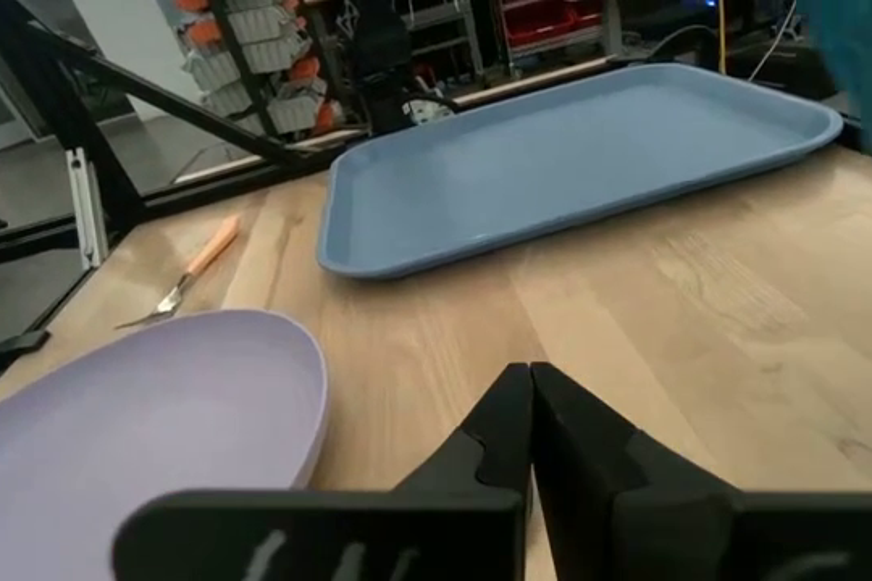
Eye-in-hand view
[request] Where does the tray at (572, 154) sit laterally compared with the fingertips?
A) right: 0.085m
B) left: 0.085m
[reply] A) right: 0.085m
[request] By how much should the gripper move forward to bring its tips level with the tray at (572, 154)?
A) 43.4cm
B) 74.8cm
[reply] A) 43.4cm
